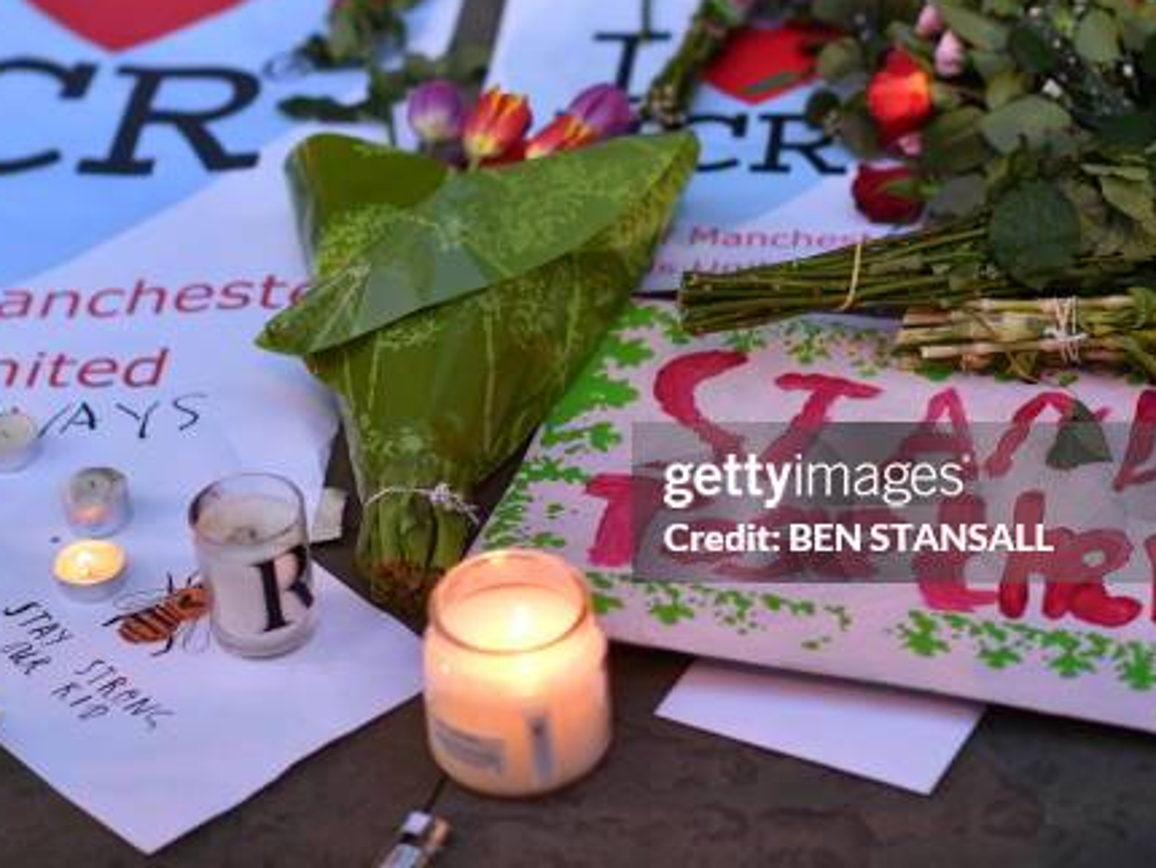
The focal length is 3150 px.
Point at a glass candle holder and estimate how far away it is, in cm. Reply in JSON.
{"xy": [514, 675], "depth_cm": 152.3}
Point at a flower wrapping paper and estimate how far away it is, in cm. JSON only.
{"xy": [461, 313], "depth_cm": 174.8}
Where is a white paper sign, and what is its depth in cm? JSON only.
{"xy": [149, 691], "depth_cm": 163.1}
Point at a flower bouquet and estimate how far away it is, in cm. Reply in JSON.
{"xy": [1063, 173], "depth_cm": 179.6}
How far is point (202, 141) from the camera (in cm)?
206.8
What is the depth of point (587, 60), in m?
2.110
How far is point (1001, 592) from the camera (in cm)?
163.5
